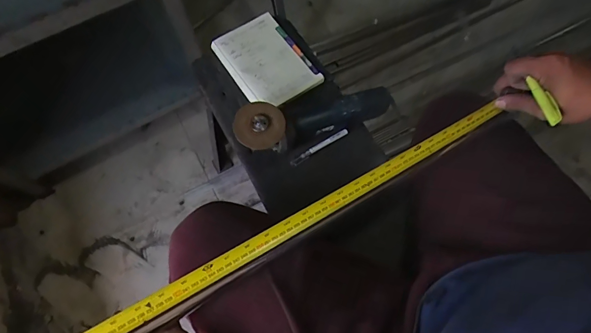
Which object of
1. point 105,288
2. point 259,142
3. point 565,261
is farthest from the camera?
point 105,288

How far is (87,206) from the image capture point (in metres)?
1.093

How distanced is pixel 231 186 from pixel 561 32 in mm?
1037

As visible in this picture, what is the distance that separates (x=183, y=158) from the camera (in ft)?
3.705

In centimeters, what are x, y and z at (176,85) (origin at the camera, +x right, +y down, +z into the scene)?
(-34.0, -23.1, 104.8)

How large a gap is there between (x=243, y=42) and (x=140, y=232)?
2.083 feet

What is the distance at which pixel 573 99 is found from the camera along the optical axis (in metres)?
0.433

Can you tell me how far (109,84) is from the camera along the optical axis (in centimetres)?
110.6

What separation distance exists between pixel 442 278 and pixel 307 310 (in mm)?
171

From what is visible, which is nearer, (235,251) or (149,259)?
(235,251)

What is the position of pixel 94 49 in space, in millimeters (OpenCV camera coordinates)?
(-593, -347, 1086)

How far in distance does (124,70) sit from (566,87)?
1082 millimetres

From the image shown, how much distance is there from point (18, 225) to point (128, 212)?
1.022 ft

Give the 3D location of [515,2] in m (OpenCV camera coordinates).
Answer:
(0.623, -0.464, 1.039)

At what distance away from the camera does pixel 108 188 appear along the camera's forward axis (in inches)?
43.61

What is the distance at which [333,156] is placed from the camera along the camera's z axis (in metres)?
0.729

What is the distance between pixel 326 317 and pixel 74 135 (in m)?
1.005

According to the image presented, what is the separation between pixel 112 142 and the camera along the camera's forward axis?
44.07 inches

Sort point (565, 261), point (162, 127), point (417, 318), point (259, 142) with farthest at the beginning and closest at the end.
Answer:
point (162, 127) > point (259, 142) > point (417, 318) > point (565, 261)

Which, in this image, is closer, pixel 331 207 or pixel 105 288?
pixel 331 207

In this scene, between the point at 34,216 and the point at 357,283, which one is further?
the point at 34,216

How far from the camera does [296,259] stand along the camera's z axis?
18.34 inches

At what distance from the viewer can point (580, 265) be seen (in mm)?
345
